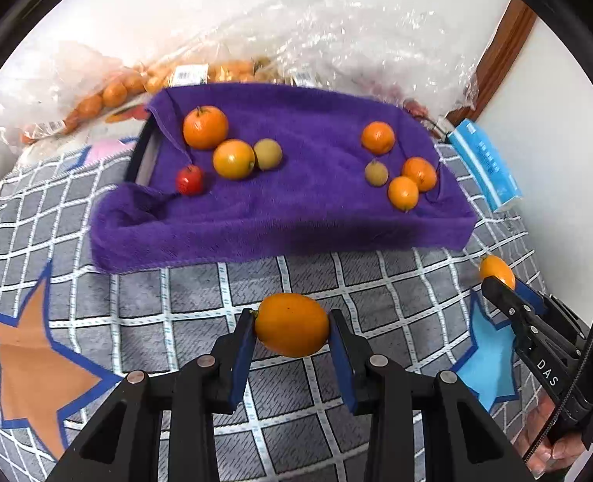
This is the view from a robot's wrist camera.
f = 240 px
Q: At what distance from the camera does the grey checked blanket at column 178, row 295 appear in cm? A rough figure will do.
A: 14 centimetres.
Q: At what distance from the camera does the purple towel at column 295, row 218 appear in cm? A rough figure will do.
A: 15 centimetres.
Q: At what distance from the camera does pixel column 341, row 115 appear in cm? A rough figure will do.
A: 28 centimetres.
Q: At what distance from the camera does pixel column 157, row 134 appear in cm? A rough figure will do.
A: 19 centimetres.
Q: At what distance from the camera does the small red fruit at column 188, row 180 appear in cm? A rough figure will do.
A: 17 centimetres.
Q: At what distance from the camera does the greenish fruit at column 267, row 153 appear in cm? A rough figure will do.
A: 19 centimetres.
